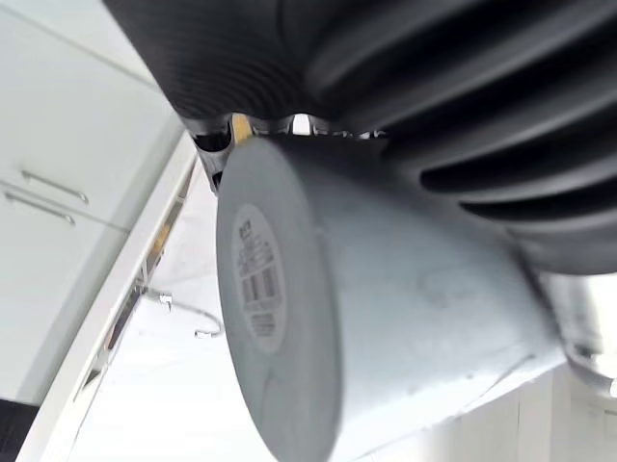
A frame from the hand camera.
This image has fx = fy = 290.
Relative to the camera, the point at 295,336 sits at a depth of 68 mm.
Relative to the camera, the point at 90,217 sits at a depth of 606 mm.
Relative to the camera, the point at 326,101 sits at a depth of 66 mm.
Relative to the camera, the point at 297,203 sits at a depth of 64 mm.
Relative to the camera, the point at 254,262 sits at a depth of 83 mm.
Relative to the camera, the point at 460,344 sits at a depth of 65 mm.
